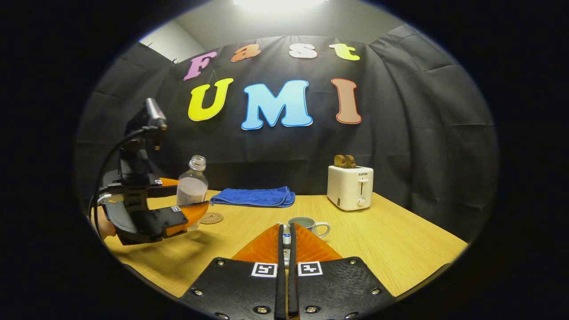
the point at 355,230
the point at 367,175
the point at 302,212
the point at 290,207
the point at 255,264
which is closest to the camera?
the point at 255,264

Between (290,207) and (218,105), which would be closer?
(290,207)

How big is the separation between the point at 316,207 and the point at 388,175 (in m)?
0.435

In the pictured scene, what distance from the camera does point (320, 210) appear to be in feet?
1.575

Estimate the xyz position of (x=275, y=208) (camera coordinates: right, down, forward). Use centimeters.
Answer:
(-3.8, 19.3, 51.7)

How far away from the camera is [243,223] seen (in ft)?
1.234

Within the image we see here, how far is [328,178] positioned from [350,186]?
0.192m

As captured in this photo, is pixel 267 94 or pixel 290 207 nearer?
pixel 290 207

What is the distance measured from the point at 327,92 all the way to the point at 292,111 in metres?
0.234

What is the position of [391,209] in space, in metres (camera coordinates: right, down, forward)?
(0.380, 0.188, 0.382)

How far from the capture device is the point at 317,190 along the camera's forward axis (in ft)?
2.202

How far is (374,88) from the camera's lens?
0.617 metres

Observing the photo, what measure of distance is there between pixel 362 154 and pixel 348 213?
1.234 ft

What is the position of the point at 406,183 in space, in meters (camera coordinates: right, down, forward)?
(0.593, 0.113, 0.505)

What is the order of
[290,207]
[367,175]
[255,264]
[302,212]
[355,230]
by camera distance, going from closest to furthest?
[255,264] < [355,230] < [367,175] < [302,212] < [290,207]

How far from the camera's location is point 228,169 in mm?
696

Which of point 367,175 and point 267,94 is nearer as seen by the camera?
point 367,175

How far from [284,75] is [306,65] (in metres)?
0.155

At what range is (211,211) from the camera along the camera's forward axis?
0.438m

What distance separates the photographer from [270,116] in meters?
0.661

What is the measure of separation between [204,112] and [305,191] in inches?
29.13

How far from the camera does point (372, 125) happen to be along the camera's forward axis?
0.640 metres

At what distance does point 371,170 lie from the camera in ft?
1.373
